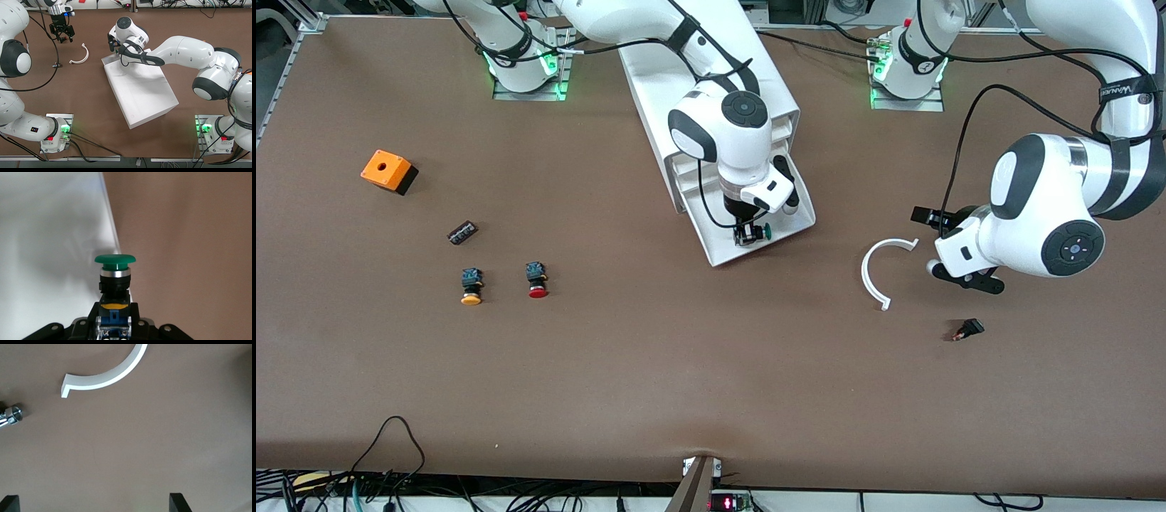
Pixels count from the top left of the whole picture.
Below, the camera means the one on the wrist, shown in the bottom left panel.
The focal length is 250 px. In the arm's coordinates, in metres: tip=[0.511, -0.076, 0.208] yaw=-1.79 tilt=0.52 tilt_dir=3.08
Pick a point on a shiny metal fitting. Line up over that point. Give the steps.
Shiny metal fitting: pixel (0, 417)
Going straight down, the gripper lands at: (88, 361)
Error right in the image ≈ -0.130 m
Error up in the image ≈ -0.070 m
Image right, in the arm's axes = (cos(yaw), sin(yaw)) = (cos(-1.79), sin(-1.79)) = (-0.217, -0.976)
Image up, in the arm's axes = (-sin(yaw), cos(yaw)) = (0.976, -0.217)
Move = error right · image right + error up · image up = -0.130 · (-0.217, -0.976) + (-0.070) · (0.976, -0.217) = (-0.040, 0.142) m
Target = tip + move = (0.511, -0.076) + (-0.040, 0.142) = (0.471, 0.066) m
Length of the move = √((-0.040)² + 0.142²) = 0.148 m
Lined up before moving (within 0.02 m)? 0.148 ≥ 0.02, so no
